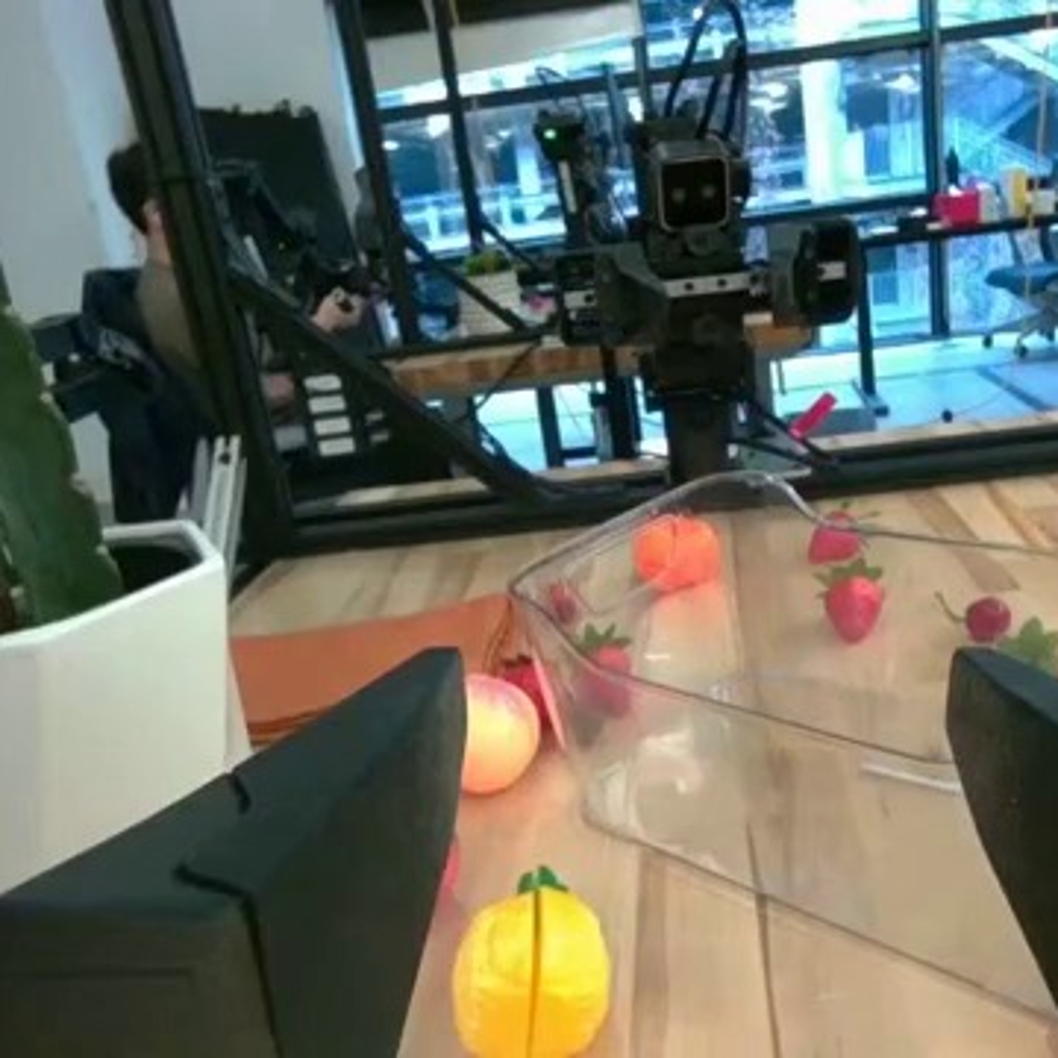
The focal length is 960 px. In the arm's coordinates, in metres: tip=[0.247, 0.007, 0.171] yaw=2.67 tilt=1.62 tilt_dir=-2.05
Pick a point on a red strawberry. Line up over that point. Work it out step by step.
Red strawberry: at (844, 612)
Going straight down, the gripper lands: below the image
Gap right in the image: about 0.073 m
Gap up in the image: about 0.347 m
Image right, in the arm's axes = (cos(yaw), sin(yaw)) = (cos(2.67), sin(2.67)) = (-0.891, 0.454)
Image up, in the arm's axes = (-sin(yaw), cos(yaw)) = (-0.454, -0.891)
Move = gap right * image right + gap up * image up = 0.073 * (-0.891, 0.454) + 0.347 * (-0.454, -0.891) = (-0.223, -0.276) m
New position = tip + move = (0.247, 0.007) + (-0.223, -0.276) = (0.024, -0.269) m
Distance to move = sqrt((-0.223)^2 + (-0.276)^2) = 0.355 m
Lined up before the move (within 0.02 m)? 0.355 >= 0.02, so no
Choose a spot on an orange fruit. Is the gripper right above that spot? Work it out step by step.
Orange fruit: at (683, 548)
Going straight down, the gripper lands: below the image
Gap right in the image: about -0.003 m
Gap up in the image: about 0.381 m
Image right, in the arm's axes = (cos(yaw), sin(yaw)) = (cos(2.67), sin(2.67)) = (-0.891, 0.454)
Image up, in the arm's axes = (-sin(yaw), cos(yaw)) = (-0.454, -0.891)
Move = gap right * image right + gap up * image up = -0.003 * (-0.891, 0.454) + 0.381 * (-0.454, -0.891) = (-0.170, -0.341) m
New position = tip + move = (0.247, 0.007) + (-0.170, -0.341) = (0.077, -0.334) m
Distance to move = sqrt((-0.170)^2 + (-0.341)^2) = 0.381 m
Lined up (within 0.02 m)? 0.381 >= 0.02, so no
